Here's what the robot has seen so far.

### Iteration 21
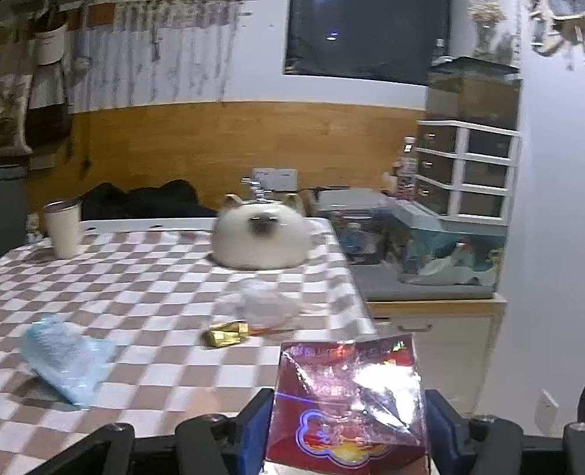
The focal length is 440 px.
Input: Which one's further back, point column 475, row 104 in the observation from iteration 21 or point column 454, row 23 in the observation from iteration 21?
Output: point column 454, row 23 in the observation from iteration 21

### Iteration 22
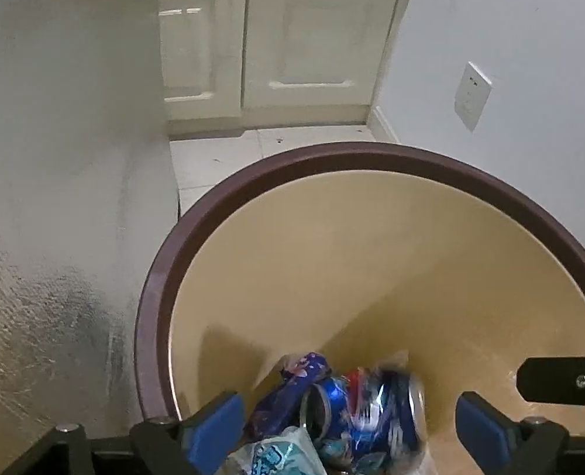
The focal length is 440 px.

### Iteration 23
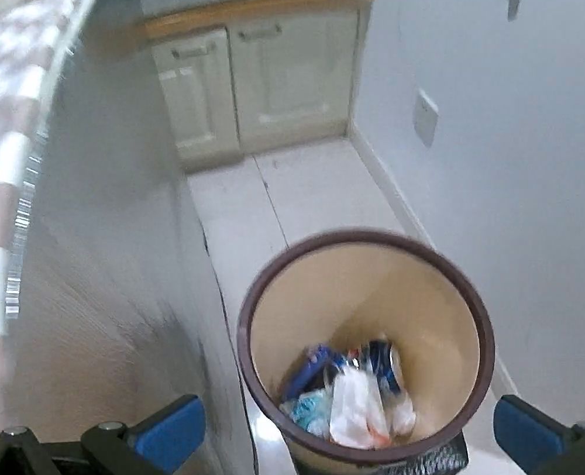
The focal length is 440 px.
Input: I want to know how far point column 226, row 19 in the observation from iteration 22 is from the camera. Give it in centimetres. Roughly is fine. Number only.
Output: 86
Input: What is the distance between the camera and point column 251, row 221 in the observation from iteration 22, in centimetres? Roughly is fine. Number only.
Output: 24
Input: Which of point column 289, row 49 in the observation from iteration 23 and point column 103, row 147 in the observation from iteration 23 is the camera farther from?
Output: point column 289, row 49 in the observation from iteration 23
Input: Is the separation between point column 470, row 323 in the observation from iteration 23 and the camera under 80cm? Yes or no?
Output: yes
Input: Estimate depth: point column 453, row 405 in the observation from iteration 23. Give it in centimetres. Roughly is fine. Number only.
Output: 42
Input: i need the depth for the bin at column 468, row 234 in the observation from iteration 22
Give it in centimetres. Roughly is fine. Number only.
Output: 27
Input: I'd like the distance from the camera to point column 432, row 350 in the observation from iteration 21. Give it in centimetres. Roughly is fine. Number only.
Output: 127
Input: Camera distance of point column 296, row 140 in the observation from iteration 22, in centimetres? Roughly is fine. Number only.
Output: 110
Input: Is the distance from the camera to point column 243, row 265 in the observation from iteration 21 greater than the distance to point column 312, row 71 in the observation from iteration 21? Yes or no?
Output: no
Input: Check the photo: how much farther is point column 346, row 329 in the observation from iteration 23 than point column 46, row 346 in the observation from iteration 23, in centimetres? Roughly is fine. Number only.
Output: 43
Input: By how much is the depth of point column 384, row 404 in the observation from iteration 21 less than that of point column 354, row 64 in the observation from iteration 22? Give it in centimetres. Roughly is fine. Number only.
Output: 90
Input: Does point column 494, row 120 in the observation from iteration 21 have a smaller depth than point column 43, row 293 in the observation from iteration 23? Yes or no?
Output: no
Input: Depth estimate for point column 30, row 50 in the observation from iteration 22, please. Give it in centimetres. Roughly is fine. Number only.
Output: 20
